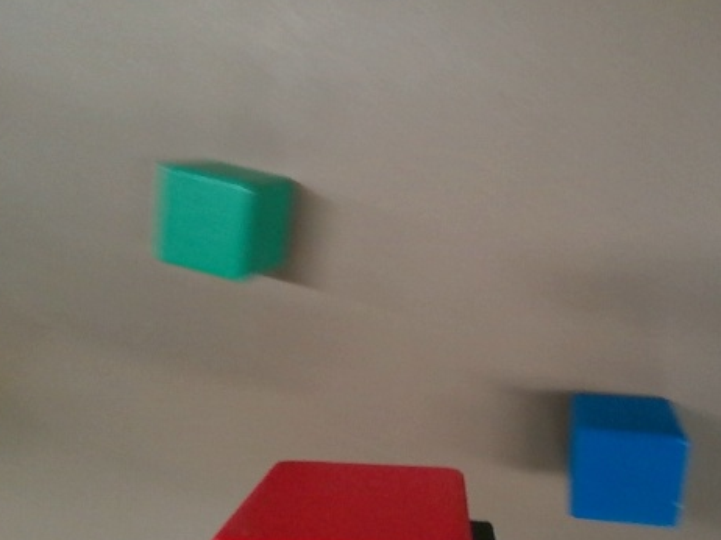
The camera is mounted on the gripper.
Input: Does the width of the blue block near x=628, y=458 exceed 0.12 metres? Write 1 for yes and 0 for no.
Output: 0
